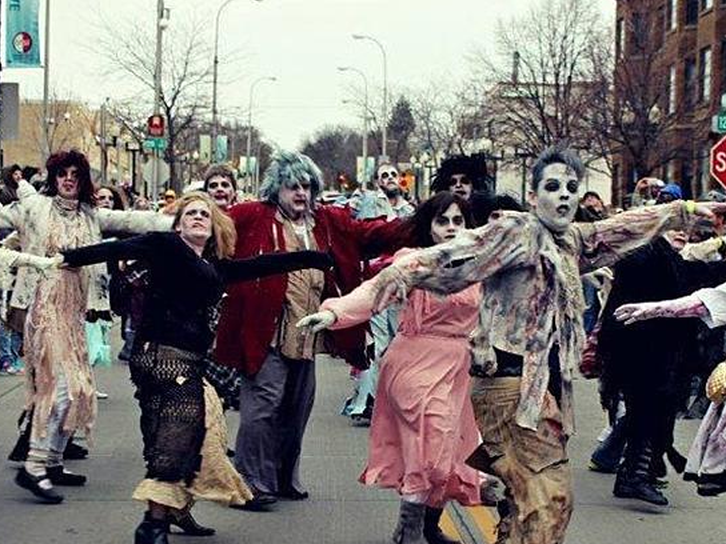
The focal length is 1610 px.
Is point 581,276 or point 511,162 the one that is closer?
point 581,276

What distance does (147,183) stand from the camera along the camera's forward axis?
52.0 meters

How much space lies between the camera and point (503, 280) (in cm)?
708

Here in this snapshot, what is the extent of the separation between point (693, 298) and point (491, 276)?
1.63m

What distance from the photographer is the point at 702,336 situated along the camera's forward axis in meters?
13.7

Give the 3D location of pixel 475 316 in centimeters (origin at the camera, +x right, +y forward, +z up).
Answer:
(61, 873, -24)

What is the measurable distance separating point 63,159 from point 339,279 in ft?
6.85

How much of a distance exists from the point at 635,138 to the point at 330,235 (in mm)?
36900

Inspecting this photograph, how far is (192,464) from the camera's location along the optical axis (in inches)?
333

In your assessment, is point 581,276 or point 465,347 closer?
point 581,276

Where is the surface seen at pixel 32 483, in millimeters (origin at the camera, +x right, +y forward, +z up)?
(-2060, 10005, -1319)

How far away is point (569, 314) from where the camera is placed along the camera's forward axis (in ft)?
23.2

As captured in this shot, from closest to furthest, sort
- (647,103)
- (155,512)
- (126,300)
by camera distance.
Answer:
(155,512)
(126,300)
(647,103)

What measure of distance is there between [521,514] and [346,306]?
122 cm

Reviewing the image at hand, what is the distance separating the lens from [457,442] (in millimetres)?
8395

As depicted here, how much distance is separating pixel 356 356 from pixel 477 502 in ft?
6.36

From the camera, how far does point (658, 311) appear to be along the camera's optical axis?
7.83m

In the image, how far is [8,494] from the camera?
1040cm

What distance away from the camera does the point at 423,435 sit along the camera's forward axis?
27.2 feet

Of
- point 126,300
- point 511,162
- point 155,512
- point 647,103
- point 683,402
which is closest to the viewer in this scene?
point 155,512

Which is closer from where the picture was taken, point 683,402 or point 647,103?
point 683,402

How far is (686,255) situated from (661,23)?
145 ft

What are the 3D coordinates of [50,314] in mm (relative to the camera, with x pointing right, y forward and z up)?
(-2021, 10394, -272)
